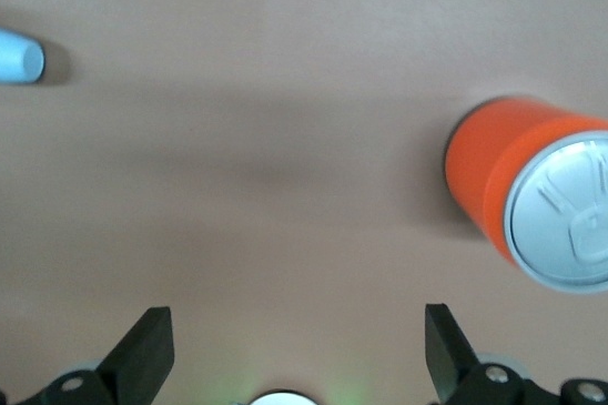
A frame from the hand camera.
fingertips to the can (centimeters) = 33.9
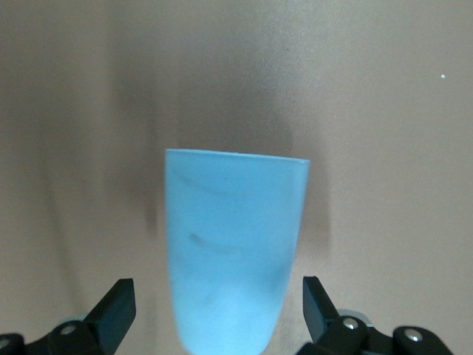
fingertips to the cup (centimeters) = 3.6
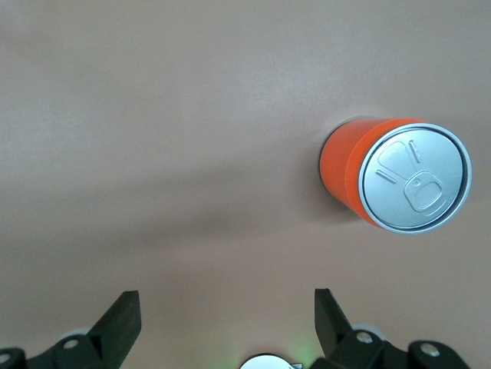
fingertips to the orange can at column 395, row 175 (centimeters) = 35.6
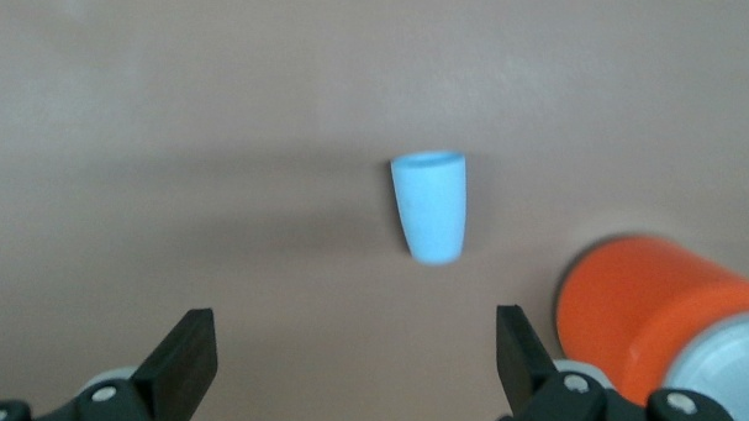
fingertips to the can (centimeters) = 33.1
